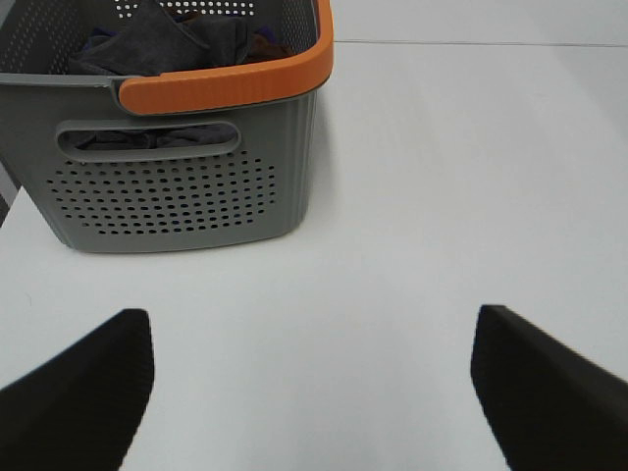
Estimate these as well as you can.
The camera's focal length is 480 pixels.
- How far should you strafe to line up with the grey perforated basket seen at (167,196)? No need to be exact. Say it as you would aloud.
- Left by eleven centimetres
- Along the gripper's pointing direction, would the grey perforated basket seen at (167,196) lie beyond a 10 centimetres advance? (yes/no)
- Yes
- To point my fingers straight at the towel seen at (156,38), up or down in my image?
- Up
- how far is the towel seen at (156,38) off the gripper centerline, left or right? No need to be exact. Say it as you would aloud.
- Left by fifteen centimetres
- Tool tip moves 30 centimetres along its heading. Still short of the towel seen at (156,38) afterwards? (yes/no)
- Yes
